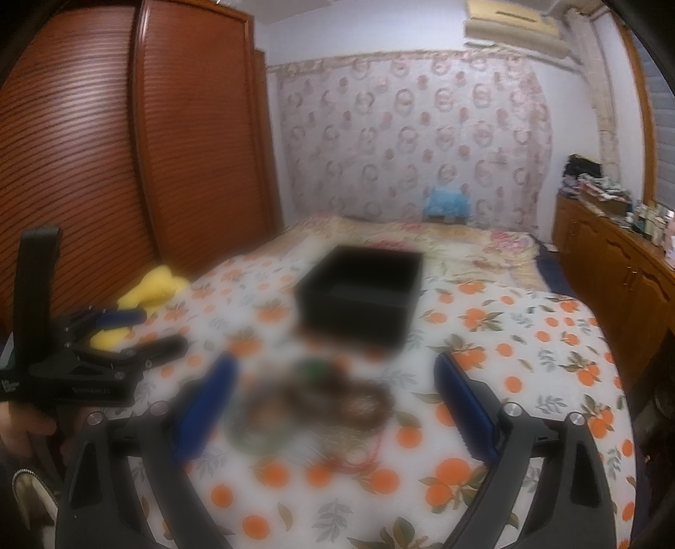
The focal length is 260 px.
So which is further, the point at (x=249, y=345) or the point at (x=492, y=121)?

the point at (x=492, y=121)

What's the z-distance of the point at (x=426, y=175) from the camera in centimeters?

about 188.2 cm

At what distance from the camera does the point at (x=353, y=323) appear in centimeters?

about 27.4 cm

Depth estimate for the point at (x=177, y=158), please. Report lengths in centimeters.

about 79.2 cm

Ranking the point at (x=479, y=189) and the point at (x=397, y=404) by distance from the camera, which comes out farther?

the point at (x=479, y=189)

